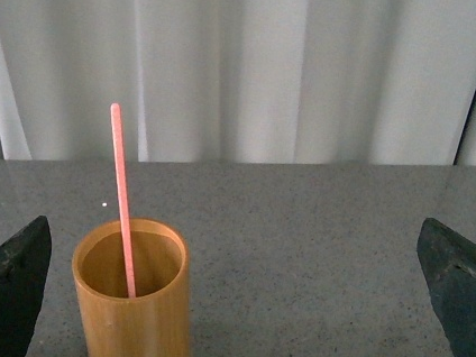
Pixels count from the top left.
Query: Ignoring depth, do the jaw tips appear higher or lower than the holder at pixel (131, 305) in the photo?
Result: higher
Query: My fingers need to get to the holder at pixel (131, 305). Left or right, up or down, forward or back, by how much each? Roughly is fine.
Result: left: 4 centimetres, then down: 17 centimetres, then forward: 11 centimetres
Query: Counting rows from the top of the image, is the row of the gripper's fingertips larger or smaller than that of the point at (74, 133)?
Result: larger
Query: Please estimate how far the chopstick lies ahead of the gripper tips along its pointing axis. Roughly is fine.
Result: 19 centimetres
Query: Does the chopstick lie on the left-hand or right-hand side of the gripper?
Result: left
